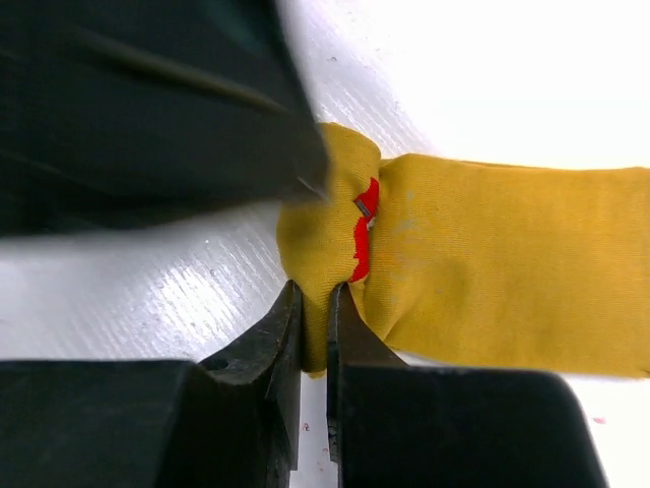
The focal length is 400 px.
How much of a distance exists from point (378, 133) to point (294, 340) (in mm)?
108

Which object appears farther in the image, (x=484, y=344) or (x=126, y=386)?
(x=484, y=344)

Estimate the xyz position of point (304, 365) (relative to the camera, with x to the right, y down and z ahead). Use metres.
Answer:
(-0.007, 0.031, 0.100)

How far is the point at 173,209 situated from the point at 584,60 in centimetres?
18.7

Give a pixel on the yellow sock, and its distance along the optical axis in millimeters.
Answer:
(508, 264), 155 millimeters

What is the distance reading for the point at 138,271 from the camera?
0.163m

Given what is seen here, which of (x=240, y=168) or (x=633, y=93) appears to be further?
(x=633, y=93)

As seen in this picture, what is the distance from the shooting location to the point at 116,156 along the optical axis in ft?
0.211

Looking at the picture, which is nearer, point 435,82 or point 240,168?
point 240,168

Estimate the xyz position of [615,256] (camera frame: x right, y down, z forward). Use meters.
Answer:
(0.111, 0.006, 0.156)

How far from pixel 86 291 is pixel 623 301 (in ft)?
0.702

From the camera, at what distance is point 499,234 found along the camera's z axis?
0.515ft

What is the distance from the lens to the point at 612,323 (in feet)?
0.502

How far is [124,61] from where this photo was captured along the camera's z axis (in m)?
0.061

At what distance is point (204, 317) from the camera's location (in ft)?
0.529

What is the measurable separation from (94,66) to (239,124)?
0.093 feet

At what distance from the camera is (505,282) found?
0.507ft

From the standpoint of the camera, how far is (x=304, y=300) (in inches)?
4.97
